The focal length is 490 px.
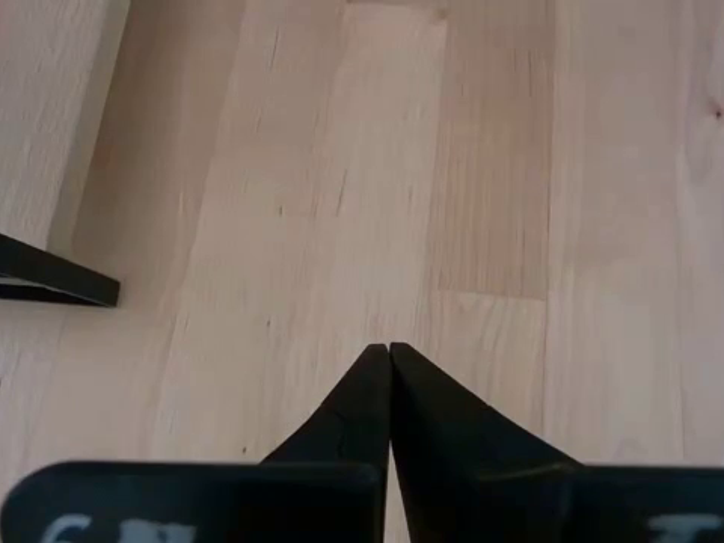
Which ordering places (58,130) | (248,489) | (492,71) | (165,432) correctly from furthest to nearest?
1. (492,71)
2. (165,432)
3. (58,130)
4. (248,489)

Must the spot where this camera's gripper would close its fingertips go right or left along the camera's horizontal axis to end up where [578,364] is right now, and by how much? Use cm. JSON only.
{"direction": "right", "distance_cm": 7.6}

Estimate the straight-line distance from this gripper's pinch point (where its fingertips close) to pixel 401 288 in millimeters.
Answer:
85

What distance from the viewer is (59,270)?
157mm

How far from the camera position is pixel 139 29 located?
0.226 metres

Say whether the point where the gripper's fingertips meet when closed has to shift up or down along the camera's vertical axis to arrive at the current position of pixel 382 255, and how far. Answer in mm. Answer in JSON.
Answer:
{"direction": "up", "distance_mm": 27}

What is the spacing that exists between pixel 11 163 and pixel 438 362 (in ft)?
0.552

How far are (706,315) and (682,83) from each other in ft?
0.322

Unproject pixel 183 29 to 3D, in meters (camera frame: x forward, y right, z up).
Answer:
(0.226, -0.084, 0.114)

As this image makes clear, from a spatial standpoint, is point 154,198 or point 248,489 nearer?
point 248,489

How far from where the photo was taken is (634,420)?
0.183 m

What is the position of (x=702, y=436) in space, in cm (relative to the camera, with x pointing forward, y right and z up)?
(18.1, 12.3, -6.0)

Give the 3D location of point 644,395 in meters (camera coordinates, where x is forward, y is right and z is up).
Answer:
(0.184, 0.105, -0.046)

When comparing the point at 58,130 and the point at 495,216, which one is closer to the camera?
the point at 58,130

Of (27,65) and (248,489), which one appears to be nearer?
(248,489)

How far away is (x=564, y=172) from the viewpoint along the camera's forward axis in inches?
7.93

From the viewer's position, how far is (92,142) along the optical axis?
0.172 m

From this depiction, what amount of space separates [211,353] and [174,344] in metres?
0.016

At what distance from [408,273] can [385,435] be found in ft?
0.430

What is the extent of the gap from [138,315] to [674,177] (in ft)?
0.731

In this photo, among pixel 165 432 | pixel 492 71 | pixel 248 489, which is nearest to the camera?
pixel 248 489

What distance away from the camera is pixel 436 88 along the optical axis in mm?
213

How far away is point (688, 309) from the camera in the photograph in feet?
0.617

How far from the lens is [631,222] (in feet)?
0.642

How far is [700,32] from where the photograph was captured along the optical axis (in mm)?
216

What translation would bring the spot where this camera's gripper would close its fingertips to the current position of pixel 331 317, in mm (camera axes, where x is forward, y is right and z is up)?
(83, -17, 2)
